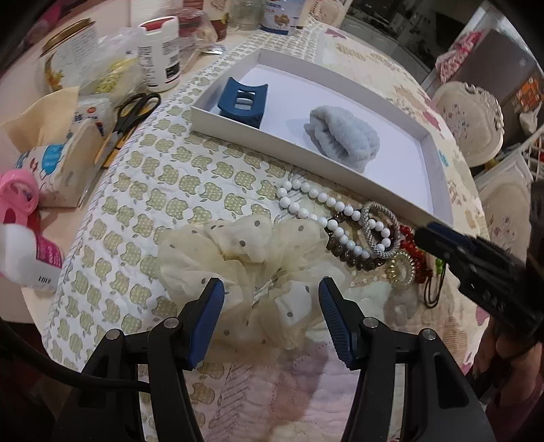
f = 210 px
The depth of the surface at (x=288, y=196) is 19 cm.
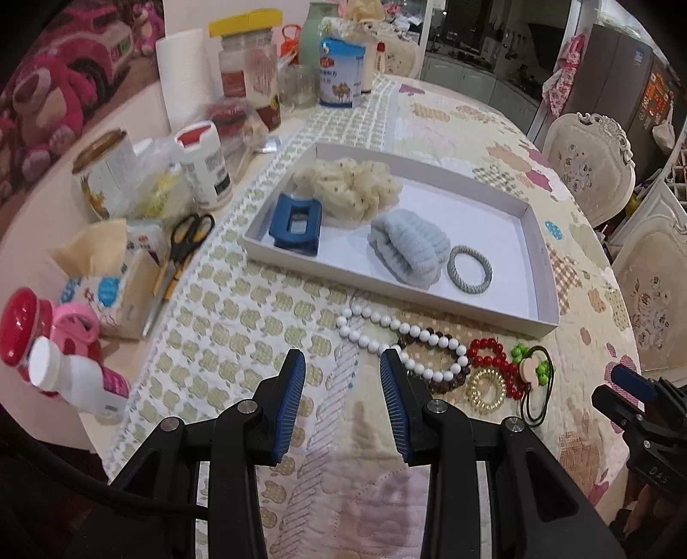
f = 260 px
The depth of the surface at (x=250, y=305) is 24 cm.
